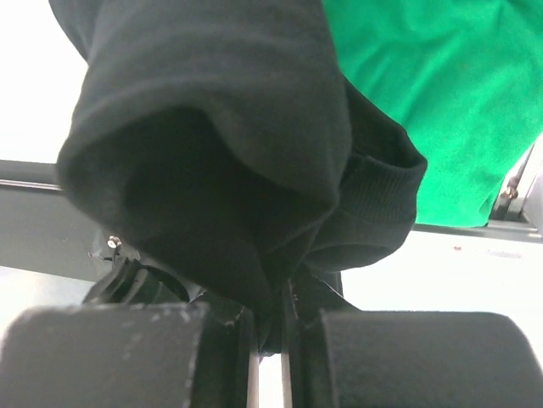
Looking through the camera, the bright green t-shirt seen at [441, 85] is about 21.0 cm away.
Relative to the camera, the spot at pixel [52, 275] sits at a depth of 43.8 cm.
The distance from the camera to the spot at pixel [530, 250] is 26.8 cm.
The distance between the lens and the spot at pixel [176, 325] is 3.3 cm.
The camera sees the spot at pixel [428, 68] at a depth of 20.7 cm.
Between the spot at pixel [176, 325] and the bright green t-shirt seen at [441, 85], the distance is 23.1 cm.
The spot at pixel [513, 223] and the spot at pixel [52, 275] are 53.2 cm apart.
